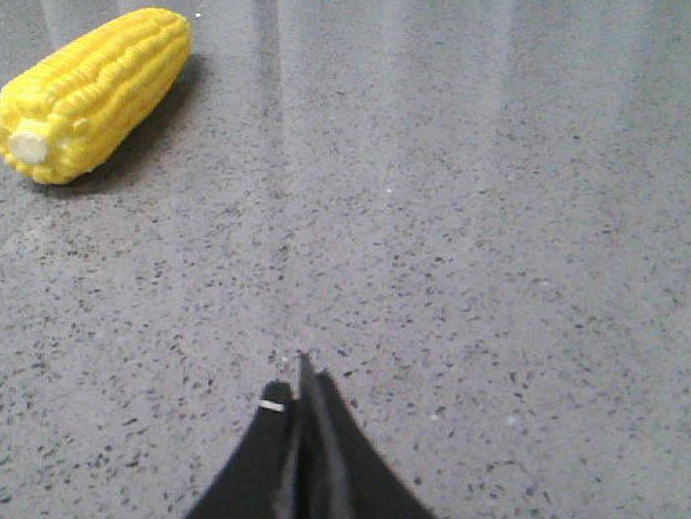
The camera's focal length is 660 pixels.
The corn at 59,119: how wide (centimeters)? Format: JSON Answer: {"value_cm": 5.0}
